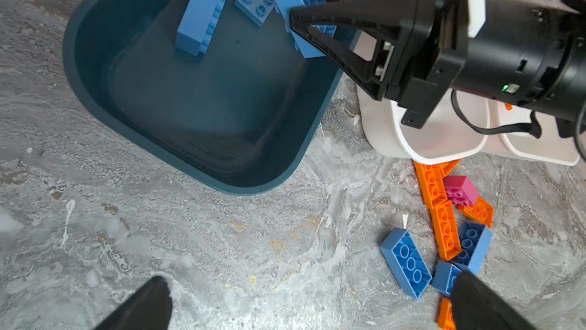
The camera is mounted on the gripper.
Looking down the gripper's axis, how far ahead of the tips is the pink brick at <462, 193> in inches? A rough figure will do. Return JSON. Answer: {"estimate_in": 9}
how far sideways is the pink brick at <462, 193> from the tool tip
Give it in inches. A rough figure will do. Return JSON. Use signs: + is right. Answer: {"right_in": 8}
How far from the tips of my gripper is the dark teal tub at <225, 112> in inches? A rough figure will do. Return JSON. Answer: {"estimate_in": 8}
